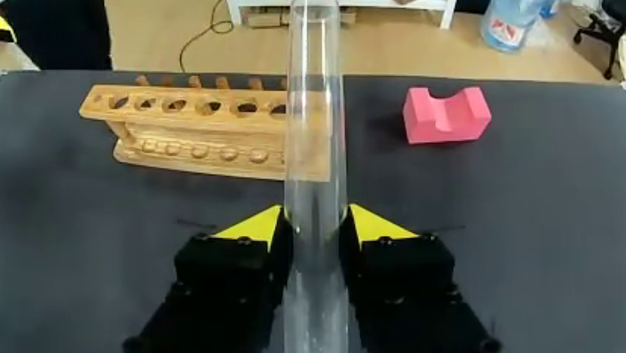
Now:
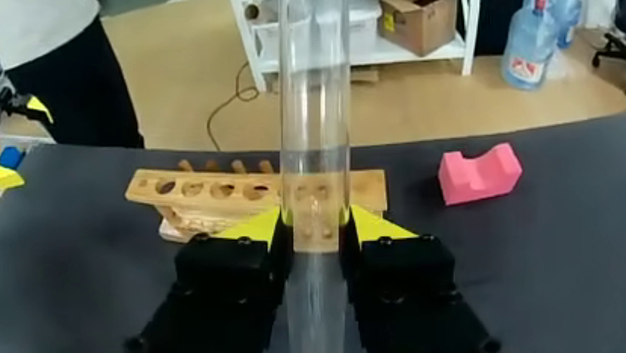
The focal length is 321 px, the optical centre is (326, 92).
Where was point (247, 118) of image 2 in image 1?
[219, 50]
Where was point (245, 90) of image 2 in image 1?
[220, 23]
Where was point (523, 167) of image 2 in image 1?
[493, 114]
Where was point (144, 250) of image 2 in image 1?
[99, 173]
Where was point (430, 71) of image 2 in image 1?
[408, 20]
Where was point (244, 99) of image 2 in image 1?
[218, 32]
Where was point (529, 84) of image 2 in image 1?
[508, 47]
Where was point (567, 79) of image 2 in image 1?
[547, 49]
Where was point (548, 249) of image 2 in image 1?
[511, 204]
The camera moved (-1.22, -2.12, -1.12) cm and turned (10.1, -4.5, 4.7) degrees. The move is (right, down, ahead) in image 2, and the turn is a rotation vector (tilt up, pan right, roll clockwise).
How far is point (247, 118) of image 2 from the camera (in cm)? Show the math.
Same point in image 1: (219, 50)
Lens distortion: small
Corrected for the turn = (219, 50) rotated by (-10.1, 4.5, -4.7) degrees = (246, 115)
Disparity in y = 115 - 118 = -3 px, too small to triangulate
Depth ≈ 161.3 cm
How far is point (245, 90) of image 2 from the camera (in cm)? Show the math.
Same point in image 1: (220, 23)
Lens distortion: small
Corrected for the turn = (220, 23) rotated by (-10.1, 4.5, -4.7) degrees = (246, 89)
Disparity in x = 246 - 245 = 1 px, too small to triangulate
Depth ≈ 179.5 cm
